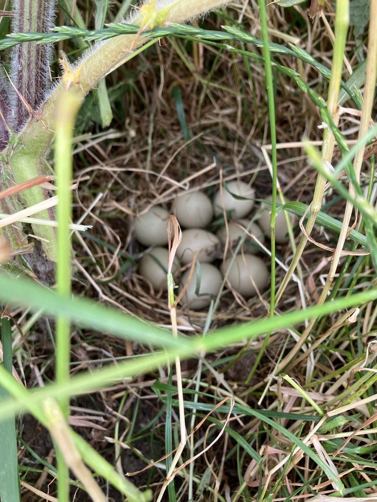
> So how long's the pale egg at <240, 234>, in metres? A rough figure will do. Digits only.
0.04
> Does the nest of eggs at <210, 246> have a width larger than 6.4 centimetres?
yep
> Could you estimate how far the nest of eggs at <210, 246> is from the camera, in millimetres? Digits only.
555
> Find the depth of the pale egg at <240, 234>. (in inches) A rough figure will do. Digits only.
22
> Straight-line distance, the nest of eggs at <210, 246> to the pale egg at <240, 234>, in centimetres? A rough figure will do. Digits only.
3
